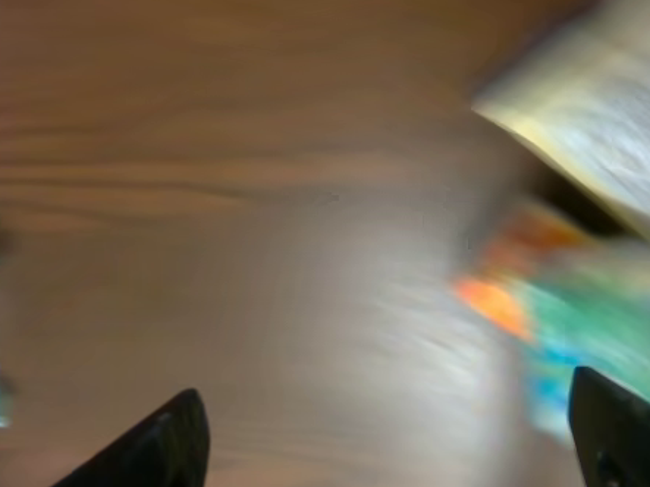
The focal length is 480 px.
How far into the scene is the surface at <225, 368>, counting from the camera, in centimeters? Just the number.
30.9
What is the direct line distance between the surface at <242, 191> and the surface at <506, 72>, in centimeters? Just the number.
14.2
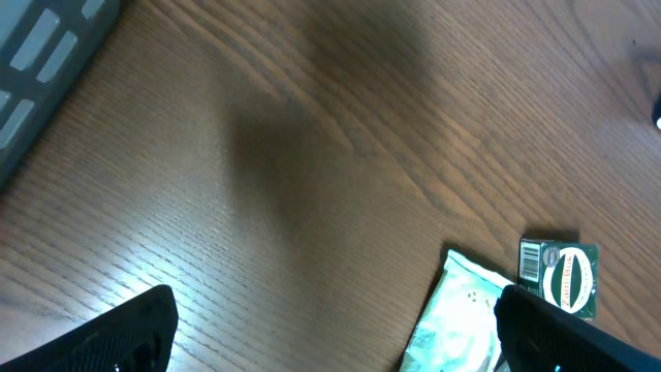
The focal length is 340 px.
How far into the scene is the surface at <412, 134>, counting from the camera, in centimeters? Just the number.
26.1
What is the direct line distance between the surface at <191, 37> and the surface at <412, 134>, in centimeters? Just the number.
17.0
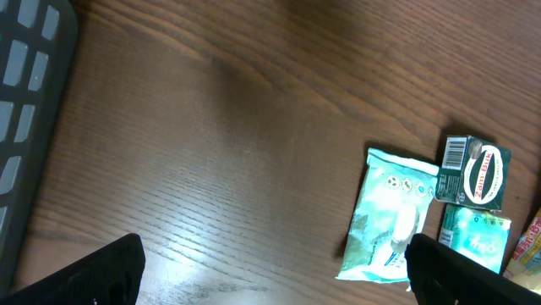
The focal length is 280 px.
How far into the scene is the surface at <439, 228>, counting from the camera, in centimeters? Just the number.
28.1
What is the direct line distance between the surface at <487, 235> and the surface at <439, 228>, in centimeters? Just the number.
4.0
